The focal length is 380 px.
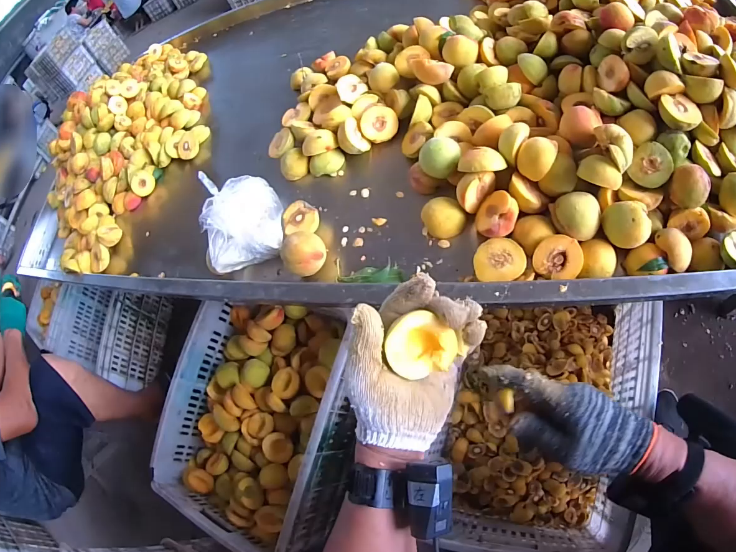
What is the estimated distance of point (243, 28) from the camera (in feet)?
3.616

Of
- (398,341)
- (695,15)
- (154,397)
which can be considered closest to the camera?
(398,341)

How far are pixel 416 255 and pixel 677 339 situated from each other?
0.687m

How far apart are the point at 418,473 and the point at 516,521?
494 millimetres

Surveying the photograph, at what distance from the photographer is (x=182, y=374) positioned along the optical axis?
2.395 ft

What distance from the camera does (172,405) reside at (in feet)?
2.324

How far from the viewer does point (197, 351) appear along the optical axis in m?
0.759

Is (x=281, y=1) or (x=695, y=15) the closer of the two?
(x=695, y=15)

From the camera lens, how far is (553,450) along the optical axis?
0.868ft

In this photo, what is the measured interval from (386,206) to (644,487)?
486mm

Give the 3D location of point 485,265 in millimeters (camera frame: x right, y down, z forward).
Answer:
(141, -12, 446)

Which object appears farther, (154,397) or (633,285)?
(154,397)

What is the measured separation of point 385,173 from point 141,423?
1.060 meters

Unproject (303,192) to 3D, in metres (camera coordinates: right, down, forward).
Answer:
(-0.115, -0.141, 0.645)

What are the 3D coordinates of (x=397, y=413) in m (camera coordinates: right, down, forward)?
(0.020, 0.108, 0.287)

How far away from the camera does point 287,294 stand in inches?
19.17

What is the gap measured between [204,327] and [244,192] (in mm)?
352

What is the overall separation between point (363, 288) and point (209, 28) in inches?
52.91

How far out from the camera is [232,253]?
1.826ft

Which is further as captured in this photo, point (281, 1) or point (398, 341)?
point (281, 1)

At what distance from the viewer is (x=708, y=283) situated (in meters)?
0.313

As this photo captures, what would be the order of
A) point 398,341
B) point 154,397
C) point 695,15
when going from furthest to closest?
point 154,397, point 695,15, point 398,341

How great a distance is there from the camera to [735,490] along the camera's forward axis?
0.557 feet
